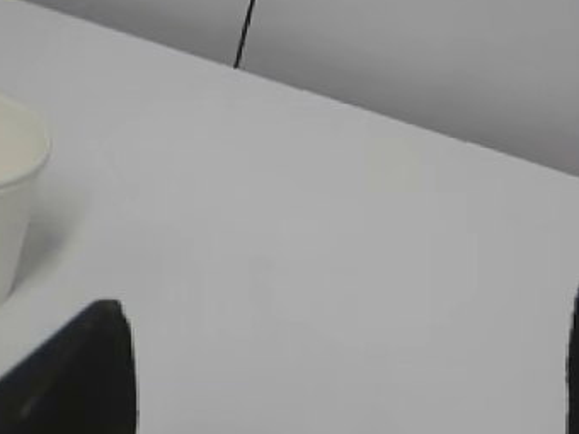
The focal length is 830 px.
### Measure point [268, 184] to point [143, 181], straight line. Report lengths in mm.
84 millimeters

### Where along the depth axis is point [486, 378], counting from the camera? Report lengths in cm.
47.7 centimeters

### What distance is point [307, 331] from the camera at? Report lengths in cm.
47.3 centimeters

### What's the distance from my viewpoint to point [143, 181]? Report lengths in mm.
543 millimeters

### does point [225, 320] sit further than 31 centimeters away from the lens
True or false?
true

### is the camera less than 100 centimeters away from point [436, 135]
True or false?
true

